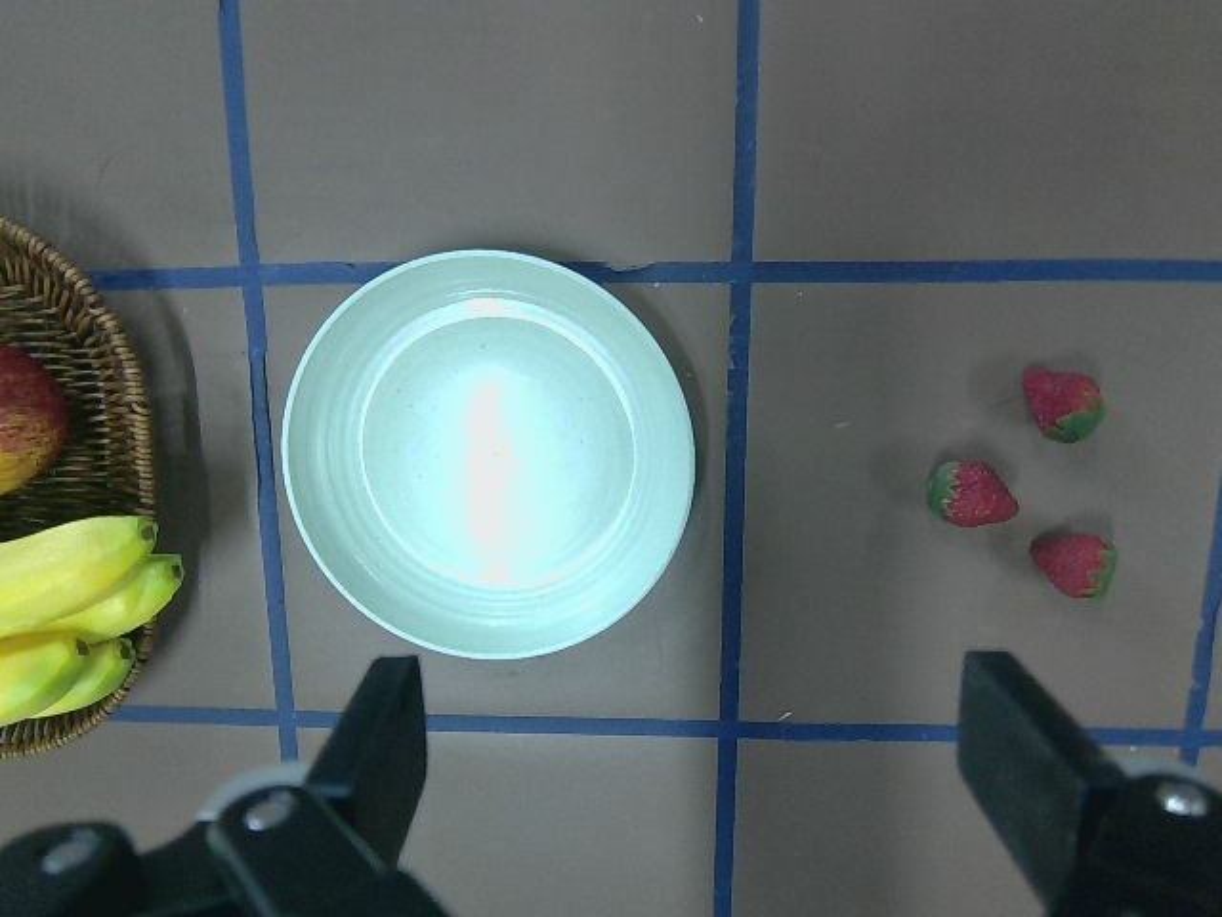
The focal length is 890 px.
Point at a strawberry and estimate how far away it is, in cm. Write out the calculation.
Location: (969, 495)
Opposite edges: (973, 463), (973, 526)
Size in the image = 526 - 463 = 63 px
Physical size ≈ 2.9 cm
Distance = focal length × physical size / size in the image = 890 × 2.9 / 63 = 41.0 cm
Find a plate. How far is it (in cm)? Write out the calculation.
Location: (489, 457)
Opposite edges: (283, 454), (694, 454)
Size in the image = 694 - 283 = 411 px
Physical size ≈ 19.4 cm
Distance = focal length × physical size / size in the image = 890 × 19.4 / 411 = 42.0 cm
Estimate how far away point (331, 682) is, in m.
0.474
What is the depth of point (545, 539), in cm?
44.4
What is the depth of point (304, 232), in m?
0.426
